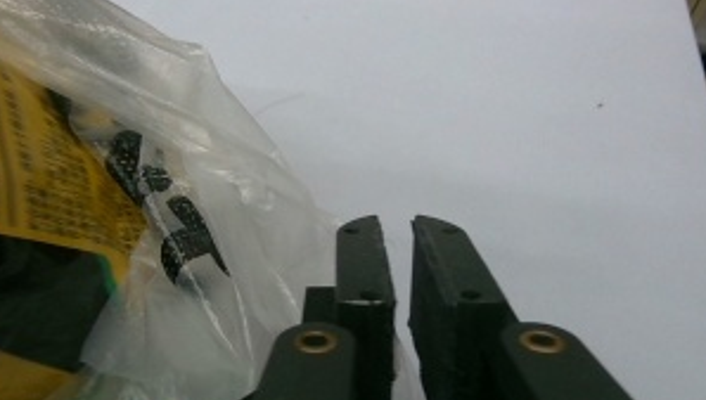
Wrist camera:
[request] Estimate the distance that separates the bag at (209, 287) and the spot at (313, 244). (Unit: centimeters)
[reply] 3.9 cm.
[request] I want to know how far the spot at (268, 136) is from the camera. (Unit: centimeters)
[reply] 21.8 cm.
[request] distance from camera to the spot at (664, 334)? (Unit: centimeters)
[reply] 15.6 cm.
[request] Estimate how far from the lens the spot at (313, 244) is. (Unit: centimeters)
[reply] 18.1 cm.
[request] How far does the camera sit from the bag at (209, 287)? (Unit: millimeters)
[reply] 164 mm.
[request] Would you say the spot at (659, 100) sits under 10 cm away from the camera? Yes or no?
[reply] No.
